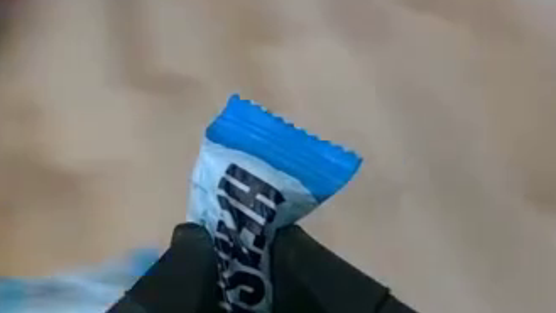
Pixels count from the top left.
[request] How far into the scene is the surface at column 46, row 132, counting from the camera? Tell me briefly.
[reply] Its depth is about 30.7 cm.
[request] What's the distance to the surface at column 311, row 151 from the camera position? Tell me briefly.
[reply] I'd say 10.2 cm.
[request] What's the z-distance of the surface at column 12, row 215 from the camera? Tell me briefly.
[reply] 27.7 cm or so.
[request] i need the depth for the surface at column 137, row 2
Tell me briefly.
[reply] Roughly 36.2 cm from the viewpoint.
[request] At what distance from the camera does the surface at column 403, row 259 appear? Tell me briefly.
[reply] The depth is 24.2 cm.
